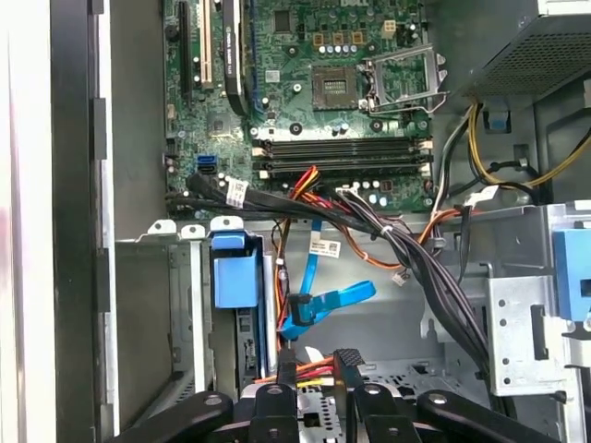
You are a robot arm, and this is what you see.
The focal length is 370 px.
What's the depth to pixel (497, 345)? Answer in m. Approximately 0.188 m.
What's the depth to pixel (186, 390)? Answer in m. Approximately 0.275 m.
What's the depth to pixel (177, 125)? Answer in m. Approximately 0.339 m.
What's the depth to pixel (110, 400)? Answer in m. Approximately 0.178 m.
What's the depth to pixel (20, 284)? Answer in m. Approximately 0.348 m.
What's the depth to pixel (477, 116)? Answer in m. Approximately 0.351 m.
